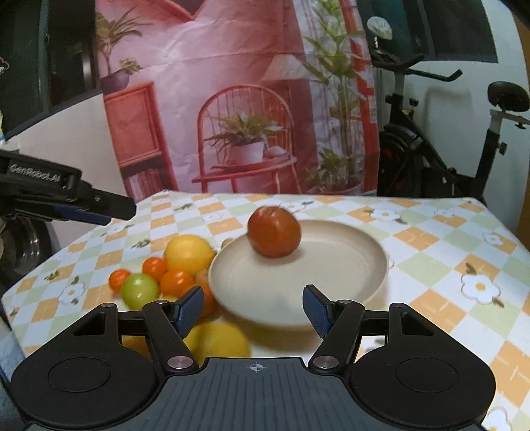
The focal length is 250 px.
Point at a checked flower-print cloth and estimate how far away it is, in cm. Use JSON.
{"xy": [447, 259], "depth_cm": 24.0}
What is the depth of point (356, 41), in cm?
87.4
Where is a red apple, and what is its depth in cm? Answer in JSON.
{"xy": [274, 231], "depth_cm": 28.7}
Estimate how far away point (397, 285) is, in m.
0.227
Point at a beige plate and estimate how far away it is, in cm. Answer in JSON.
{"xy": [348, 265], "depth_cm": 26.7}
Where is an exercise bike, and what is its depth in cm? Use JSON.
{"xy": [431, 149], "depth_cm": 90.7}
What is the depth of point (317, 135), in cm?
103.5
